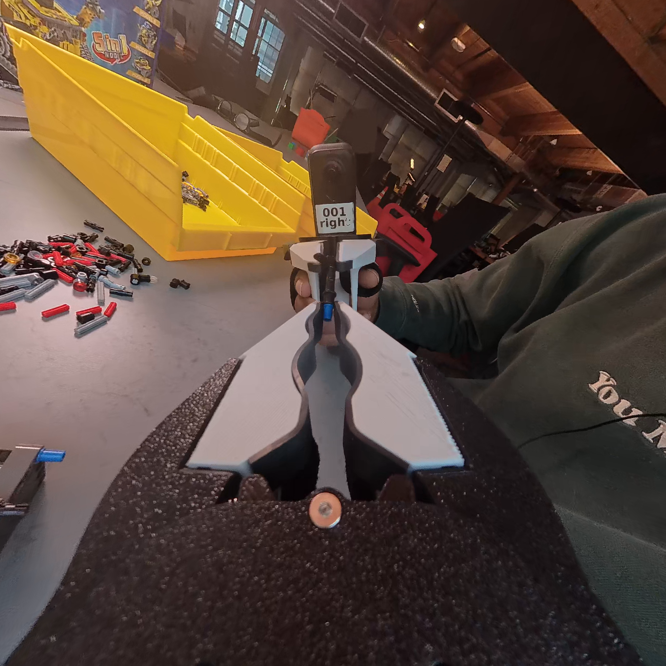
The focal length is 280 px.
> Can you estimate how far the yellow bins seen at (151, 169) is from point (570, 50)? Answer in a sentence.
From point (570, 50) to the yellow bins seen at (151, 169) it is 4571 mm.
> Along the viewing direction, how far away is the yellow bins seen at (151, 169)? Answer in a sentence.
The scene depth at the yellow bins seen at (151, 169) is 262 mm.
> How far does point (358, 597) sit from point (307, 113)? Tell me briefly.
From point (307, 113) to point (358, 597) it is 3297 mm.
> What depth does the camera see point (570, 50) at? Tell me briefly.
The z-distance from the camera to point (570, 50) is 2850 mm.
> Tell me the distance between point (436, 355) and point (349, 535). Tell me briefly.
Straight-line distance, point (436, 355) to point (349, 535): 411 mm.
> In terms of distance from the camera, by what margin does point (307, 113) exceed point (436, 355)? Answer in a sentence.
Measured from the camera, point (307, 113) sits behind point (436, 355) by 2162 mm.
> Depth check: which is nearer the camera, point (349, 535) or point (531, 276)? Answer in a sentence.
In this photo, of point (349, 535) and point (531, 276), the one closer to the camera is point (349, 535).
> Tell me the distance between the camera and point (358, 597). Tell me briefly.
The camera sees point (358, 597) at a depth of 42 mm.
